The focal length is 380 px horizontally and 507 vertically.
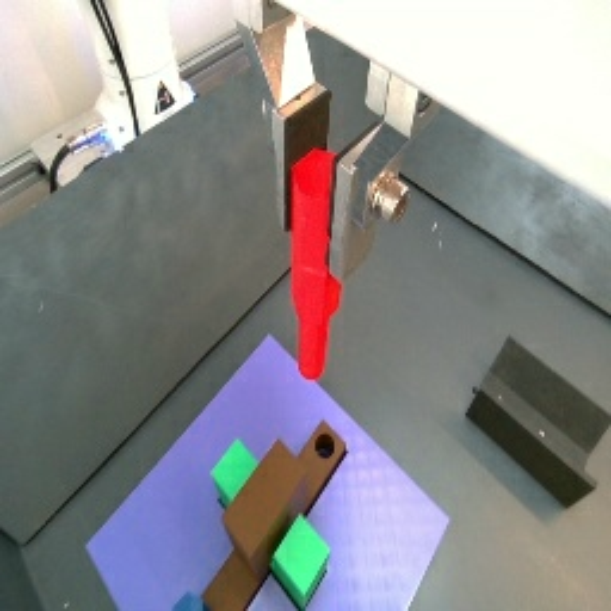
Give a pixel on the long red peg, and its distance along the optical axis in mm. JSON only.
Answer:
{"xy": [311, 261], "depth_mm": 154}

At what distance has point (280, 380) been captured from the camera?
40.1 centimetres

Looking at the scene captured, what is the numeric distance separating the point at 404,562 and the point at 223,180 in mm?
383

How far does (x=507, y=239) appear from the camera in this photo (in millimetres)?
563

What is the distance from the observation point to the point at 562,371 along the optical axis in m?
0.468

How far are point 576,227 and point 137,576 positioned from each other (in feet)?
2.034

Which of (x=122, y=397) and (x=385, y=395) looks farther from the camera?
(x=385, y=395)

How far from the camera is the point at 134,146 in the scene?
0.426 metres

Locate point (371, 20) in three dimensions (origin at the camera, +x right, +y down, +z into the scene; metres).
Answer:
(0.015, -0.045, 0.077)

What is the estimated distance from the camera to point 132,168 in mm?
425

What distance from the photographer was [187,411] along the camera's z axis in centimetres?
44.3

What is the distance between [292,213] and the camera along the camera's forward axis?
0.495 feet

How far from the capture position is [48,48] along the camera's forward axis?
0.700 m

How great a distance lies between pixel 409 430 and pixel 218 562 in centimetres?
23.4

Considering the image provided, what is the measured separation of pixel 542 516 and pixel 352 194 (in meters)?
0.403

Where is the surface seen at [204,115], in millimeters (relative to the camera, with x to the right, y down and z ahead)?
(-119, -182, 470)

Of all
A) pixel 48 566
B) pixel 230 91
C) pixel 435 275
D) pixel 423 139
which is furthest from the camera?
pixel 423 139

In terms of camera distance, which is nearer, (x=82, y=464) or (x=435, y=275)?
(x=82, y=464)
